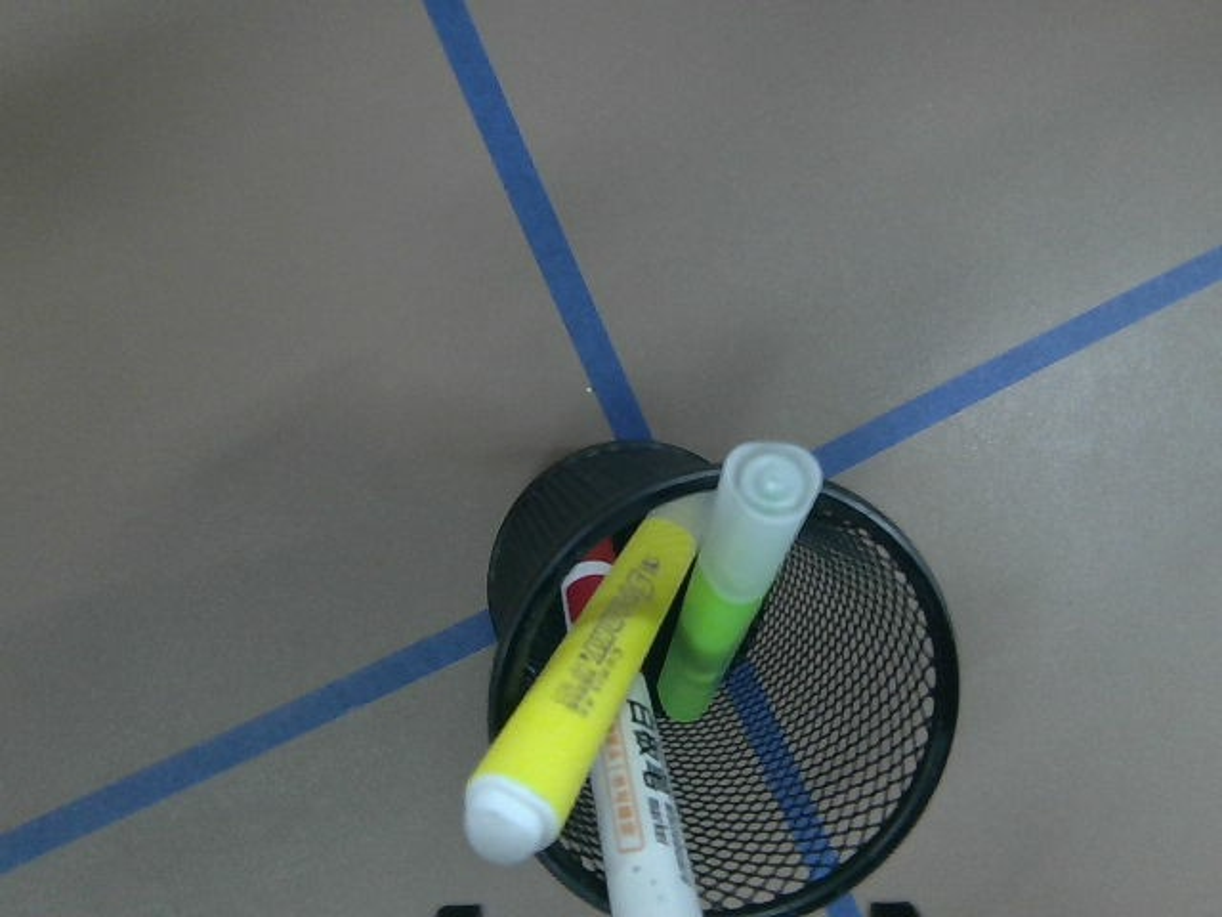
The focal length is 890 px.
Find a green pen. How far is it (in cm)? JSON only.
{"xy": [770, 486], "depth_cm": 14.4}
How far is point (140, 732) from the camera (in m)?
0.237
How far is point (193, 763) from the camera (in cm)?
24.0
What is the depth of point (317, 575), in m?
0.241
